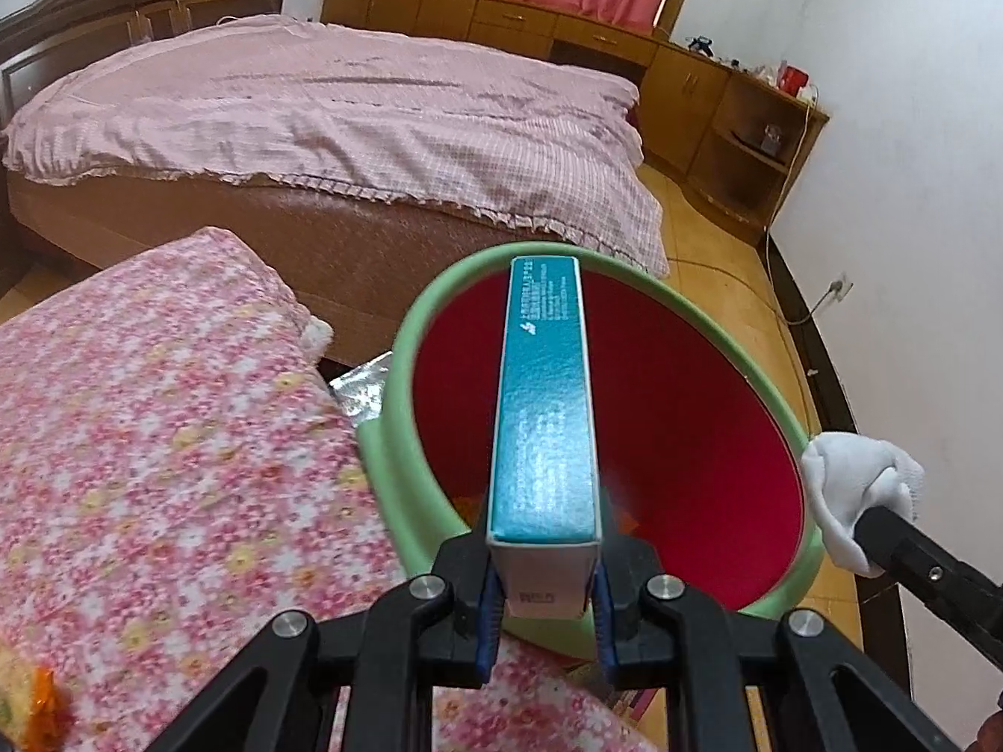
<question>From the viewpoint of the camera, is the pink cover at <335, 113> to the right or left of the white cloth ball?
(1) left (2) right</question>
<answer>1</answer>
<question>Pretend the robot grabs the pink cover at <335, 113> and brings it to the long teal box at <548, 405>. Does the gripper carry it left or right in the frame?
(1) left (2) right</question>
<answer>2</answer>
<question>In the image, is the white cloth ball up or down from the pink cover at <335, 113>?
(1) up (2) down</question>
<answer>2</answer>
<question>Camera-relative depth: does the long teal box at <548, 405> move closer or farther to get to the pink cover at <335, 113>?
(1) farther (2) closer</question>
<answer>1</answer>
